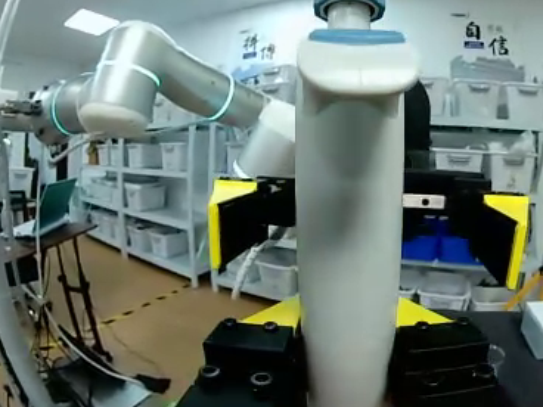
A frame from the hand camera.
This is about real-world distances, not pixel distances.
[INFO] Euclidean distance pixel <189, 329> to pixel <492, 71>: 2.80 meters
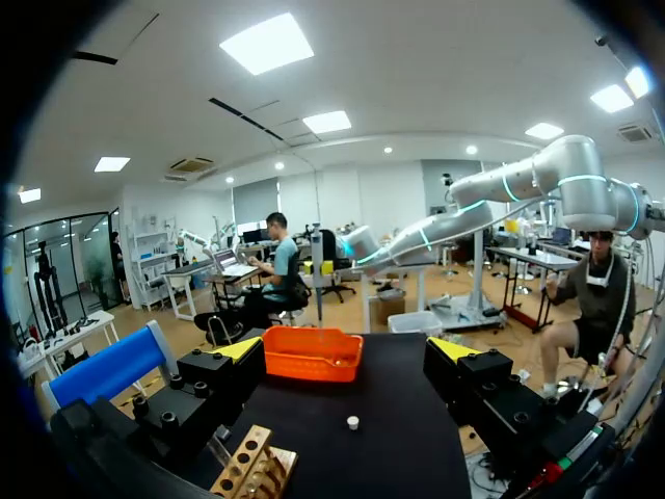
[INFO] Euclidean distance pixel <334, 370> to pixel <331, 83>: 2.47 meters
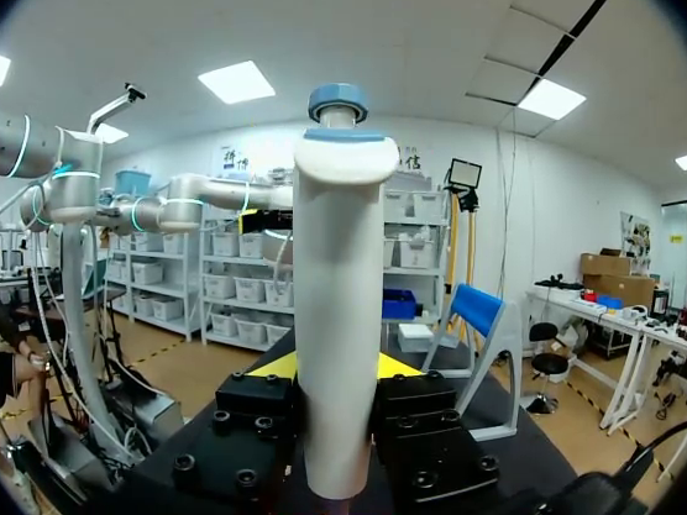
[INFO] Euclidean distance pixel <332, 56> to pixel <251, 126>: 1.61 meters
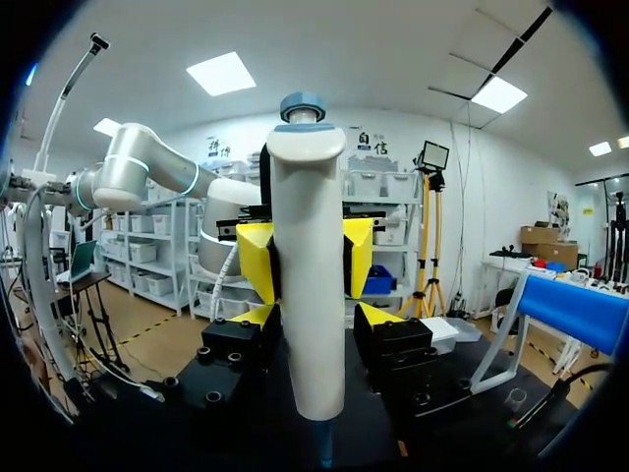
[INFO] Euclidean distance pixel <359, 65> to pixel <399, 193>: 1.31 meters
